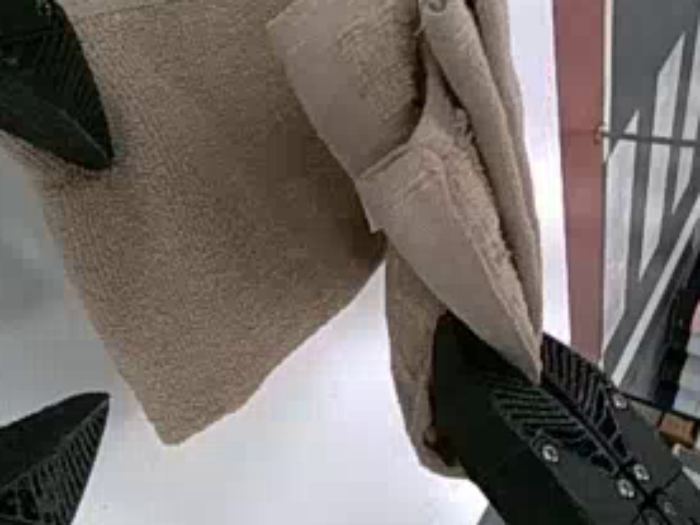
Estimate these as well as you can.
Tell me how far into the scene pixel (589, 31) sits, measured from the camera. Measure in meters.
2.78 meters
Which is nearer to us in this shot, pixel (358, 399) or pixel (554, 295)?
Pixel (358, 399)
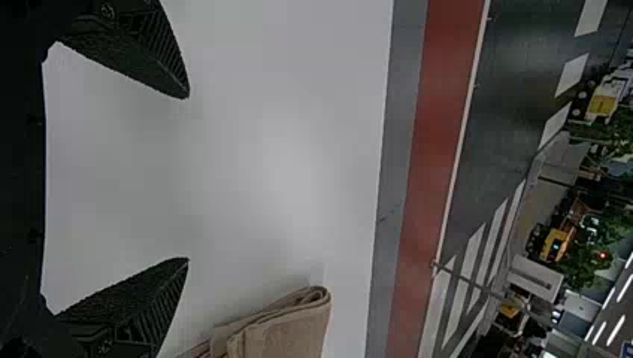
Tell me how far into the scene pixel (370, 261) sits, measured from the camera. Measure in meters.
0.56 meters
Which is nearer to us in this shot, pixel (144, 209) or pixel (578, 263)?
Pixel (144, 209)
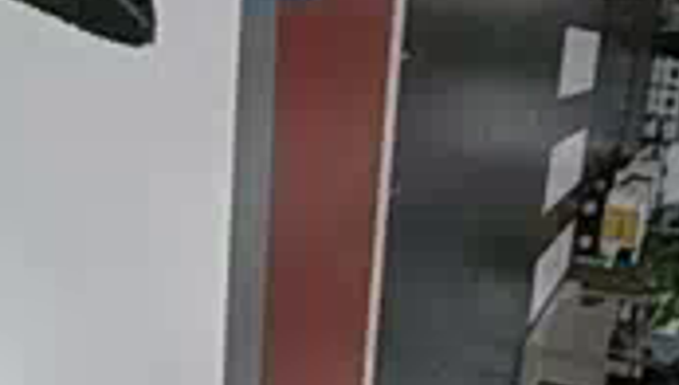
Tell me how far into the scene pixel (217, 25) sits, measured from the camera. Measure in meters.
0.53 meters
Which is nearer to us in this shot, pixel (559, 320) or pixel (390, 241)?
Pixel (390, 241)
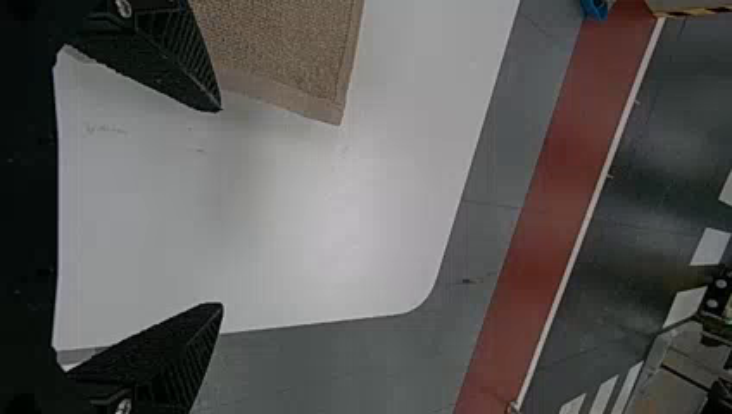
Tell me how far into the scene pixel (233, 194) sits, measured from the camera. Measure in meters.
0.27 meters
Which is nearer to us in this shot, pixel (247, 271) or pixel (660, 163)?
Pixel (247, 271)
